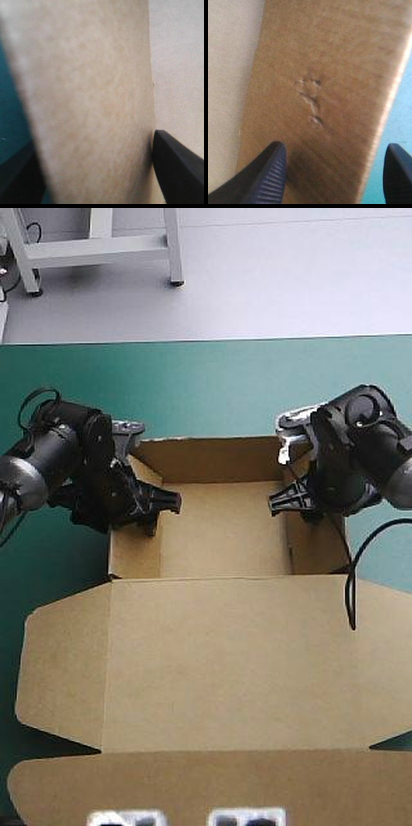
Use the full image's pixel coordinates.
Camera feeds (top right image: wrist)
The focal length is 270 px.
- Does the small dent seen at (310, 98) lie farther from the camera than pixel (289, 0)? Yes or no?
- No.
- Tell me the distance from the viewpoint to pixel (368, 37). Report lengths in cm.
- Approximately 8.8cm.
- Compare the depth of pixel (380, 189) and pixel (239, 36). Which is farther?
- Pixel (380, 189).
- Determine whether pixel (286, 142) or pixel (391, 9) is closer to the camera.
- Pixel (391, 9).
- the depth at pixel (262, 172) in cm?
- Approximately 9.2cm.
